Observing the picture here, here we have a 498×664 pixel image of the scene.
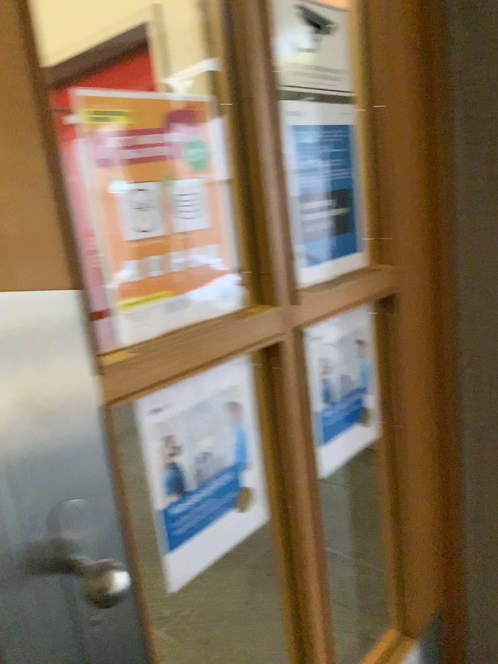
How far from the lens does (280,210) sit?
2.78 feet

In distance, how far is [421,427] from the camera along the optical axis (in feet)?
4.12

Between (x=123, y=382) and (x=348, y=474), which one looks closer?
(x=123, y=382)

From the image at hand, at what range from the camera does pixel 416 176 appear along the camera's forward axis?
1.12 m

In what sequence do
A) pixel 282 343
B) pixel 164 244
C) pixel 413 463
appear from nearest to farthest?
pixel 164 244 < pixel 282 343 < pixel 413 463

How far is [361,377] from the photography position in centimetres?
111

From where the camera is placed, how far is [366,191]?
1.06 m

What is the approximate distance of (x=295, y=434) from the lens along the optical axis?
0.93 metres

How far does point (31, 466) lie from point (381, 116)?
0.87 meters

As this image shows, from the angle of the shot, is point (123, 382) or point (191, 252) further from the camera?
point (191, 252)

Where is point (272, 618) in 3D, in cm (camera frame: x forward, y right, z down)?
(186, 8, 95)

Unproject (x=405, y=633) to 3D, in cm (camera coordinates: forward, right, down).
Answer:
(139, 39, 74)

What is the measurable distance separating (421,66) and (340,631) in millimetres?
1690

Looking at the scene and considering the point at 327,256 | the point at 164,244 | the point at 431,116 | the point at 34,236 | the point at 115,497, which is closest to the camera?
the point at 34,236

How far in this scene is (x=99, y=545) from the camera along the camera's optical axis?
64cm

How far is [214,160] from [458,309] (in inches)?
28.6

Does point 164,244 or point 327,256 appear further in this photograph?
point 327,256

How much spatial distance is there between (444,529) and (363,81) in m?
1.05

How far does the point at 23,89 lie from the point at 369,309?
72 cm

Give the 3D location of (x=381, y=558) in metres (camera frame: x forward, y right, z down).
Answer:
(1.57, 0.37, 0.63)

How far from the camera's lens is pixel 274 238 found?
0.86 m

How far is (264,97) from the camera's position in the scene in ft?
2.76

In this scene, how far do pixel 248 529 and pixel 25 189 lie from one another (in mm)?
619
